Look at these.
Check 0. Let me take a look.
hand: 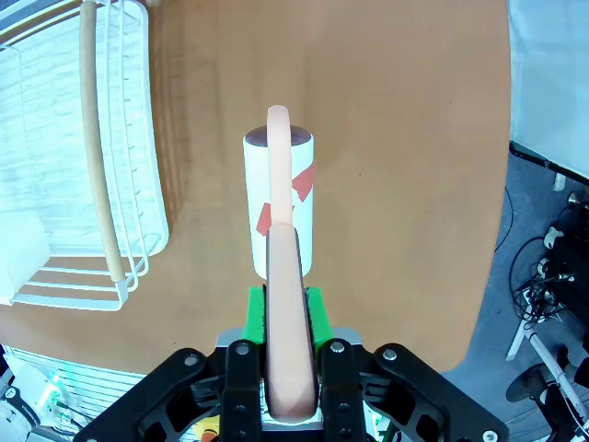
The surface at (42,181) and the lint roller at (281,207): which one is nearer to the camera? The lint roller at (281,207).
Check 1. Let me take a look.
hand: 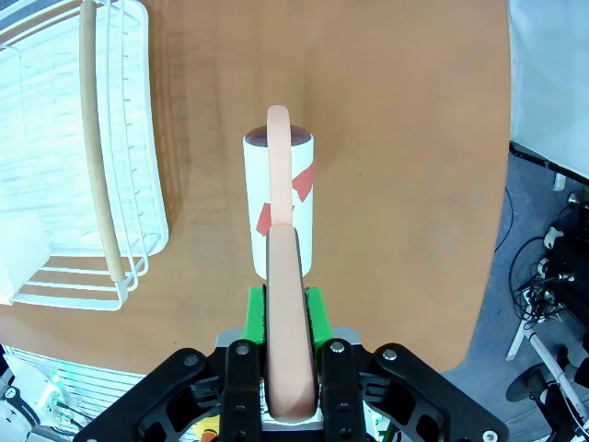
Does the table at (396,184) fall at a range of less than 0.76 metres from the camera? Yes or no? Yes.
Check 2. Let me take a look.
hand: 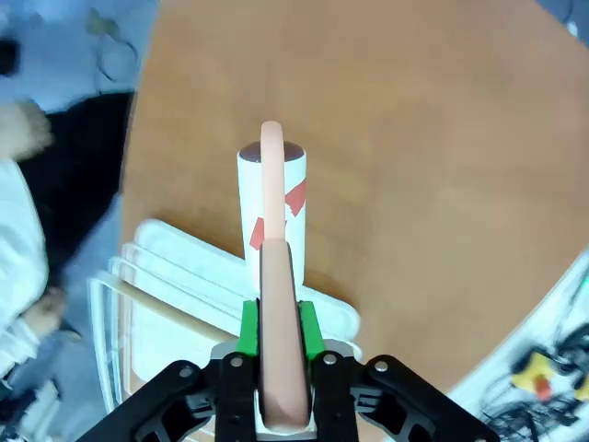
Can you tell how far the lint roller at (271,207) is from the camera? 0.169 metres.
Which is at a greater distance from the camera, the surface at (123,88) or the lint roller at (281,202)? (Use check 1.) The surface at (123,88).
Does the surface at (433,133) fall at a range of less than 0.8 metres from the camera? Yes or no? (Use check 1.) Yes.
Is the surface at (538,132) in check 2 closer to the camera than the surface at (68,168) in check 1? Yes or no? Yes.
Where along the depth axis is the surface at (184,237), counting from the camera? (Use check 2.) 0.392 metres.
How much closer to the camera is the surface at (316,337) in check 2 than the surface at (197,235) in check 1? 0.277 metres.
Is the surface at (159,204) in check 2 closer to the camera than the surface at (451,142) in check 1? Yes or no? No.
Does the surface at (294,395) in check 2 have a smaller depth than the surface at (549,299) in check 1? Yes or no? Yes.
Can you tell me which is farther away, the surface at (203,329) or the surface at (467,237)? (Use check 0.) The surface at (203,329).
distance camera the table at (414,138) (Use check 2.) 0.309 metres.
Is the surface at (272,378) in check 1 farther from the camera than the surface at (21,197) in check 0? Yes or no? No.
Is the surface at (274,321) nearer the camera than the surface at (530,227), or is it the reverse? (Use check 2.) The surface at (274,321).
